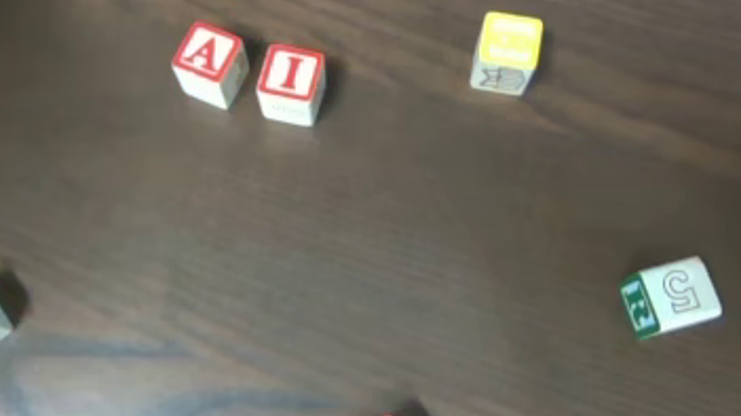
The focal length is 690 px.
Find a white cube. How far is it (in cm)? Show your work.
Location: (292, 83)
Edges: (282, 122), (300, 50)
Size in pixels = √((300 − 282)² + (122 − 50)²) = 74 px
Physical size ≈ 4.0 cm
Distance from the camera = focal length × physical size / size in pixels = 690 × 4.0 / 74 = 37.3 cm
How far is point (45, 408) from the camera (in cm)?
36.2
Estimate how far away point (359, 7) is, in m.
0.404
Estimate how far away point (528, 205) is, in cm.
36.8
